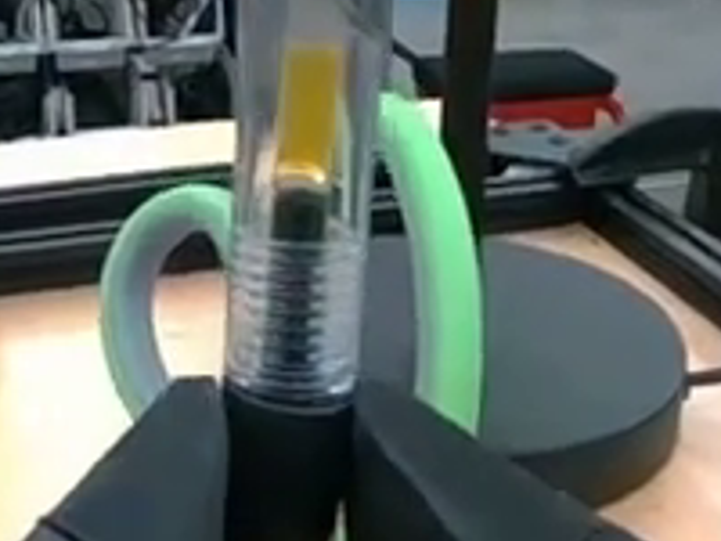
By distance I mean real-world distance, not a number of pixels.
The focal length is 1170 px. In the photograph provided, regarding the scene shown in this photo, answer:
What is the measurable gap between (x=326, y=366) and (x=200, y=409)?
0.43 inches

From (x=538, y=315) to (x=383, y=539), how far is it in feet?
1.104

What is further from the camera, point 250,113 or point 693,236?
point 693,236

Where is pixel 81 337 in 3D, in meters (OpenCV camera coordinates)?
(-0.110, 0.026, 0.446)

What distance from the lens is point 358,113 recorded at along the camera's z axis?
9.0 centimetres

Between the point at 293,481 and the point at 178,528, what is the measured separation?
2.6 centimetres

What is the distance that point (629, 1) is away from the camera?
4.252 metres

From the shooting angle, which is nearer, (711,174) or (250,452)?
(250,452)

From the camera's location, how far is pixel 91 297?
1.556 ft

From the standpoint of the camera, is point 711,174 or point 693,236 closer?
point 693,236

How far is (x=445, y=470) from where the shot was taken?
8.5 centimetres

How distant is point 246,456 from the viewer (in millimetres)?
97

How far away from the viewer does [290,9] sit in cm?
8.6

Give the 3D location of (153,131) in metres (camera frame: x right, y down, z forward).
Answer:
(-0.118, -0.078, 0.645)

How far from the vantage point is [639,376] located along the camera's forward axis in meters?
0.389

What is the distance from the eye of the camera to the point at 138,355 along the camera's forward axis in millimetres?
189
